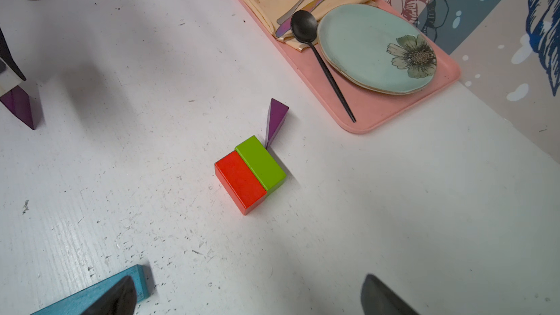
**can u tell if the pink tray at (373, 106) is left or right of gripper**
right

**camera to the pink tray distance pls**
approximately 34.2 centimetres

